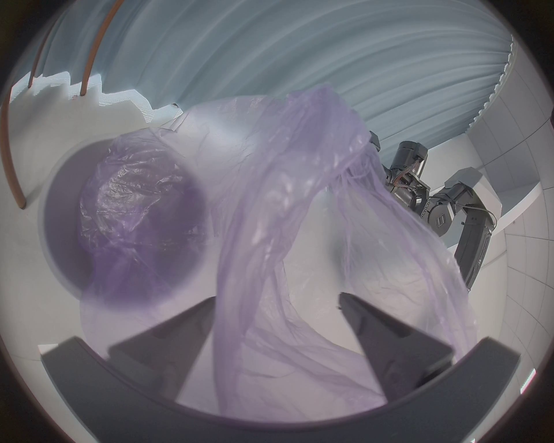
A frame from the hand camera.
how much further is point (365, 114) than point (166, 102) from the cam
From the viewpoint, point (365, 114) is farther than point (166, 102) by approximately 0.365 metres.
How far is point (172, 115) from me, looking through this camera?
The range from the camera to point (172, 115) is 0.465 metres.
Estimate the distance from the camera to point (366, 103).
From the viewpoint of this photo, point (366, 103) is 0.666 metres away.
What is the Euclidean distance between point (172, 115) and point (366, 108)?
Going straight from point (172, 115) to point (366, 108) covers 1.062 metres.
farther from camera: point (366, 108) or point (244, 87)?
Of the pair point (366, 108) and point (244, 87), the one farther out is point (366, 108).
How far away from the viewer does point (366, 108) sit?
The scene depth at point (366, 108) is 0.704 metres.
